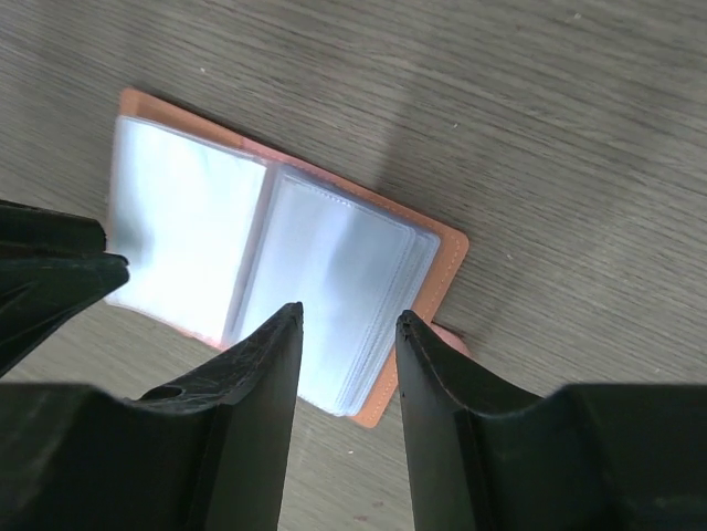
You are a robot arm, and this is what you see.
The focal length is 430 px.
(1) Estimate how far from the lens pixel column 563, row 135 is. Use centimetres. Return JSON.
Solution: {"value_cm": 14.7}
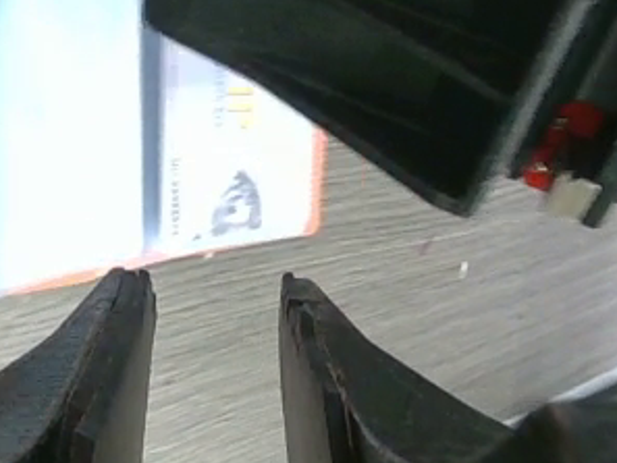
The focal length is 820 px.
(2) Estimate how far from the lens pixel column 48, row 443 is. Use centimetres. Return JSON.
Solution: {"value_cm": 7.1}
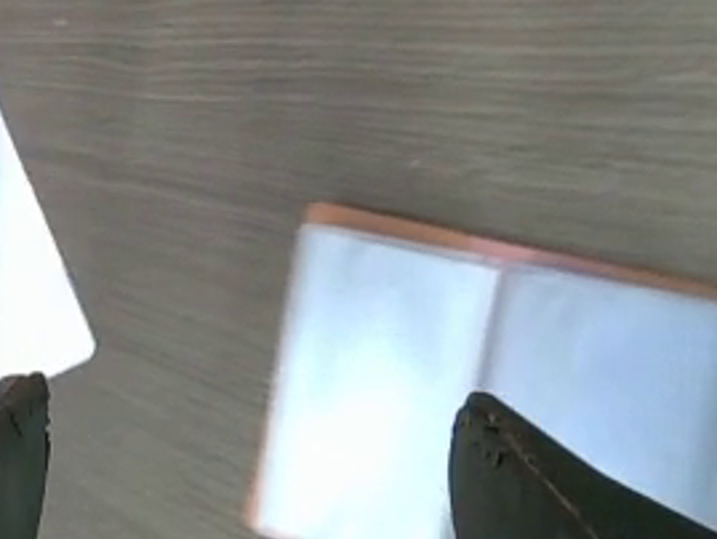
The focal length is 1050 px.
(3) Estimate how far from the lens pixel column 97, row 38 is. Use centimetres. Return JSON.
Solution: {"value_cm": 42.7}
